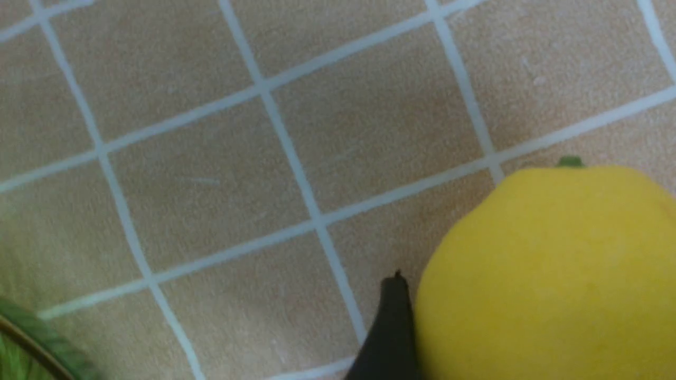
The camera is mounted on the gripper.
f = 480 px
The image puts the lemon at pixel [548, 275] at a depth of 8.0 centimeters.
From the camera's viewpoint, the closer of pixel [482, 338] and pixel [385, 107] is pixel [482, 338].
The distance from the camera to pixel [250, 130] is 13.3 centimeters.
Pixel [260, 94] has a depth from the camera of 13.2 centimeters.
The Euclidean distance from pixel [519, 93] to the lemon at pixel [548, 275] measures 6.3 centimeters.
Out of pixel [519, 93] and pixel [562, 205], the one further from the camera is pixel [519, 93].
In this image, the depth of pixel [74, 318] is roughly 14.2 centimeters.
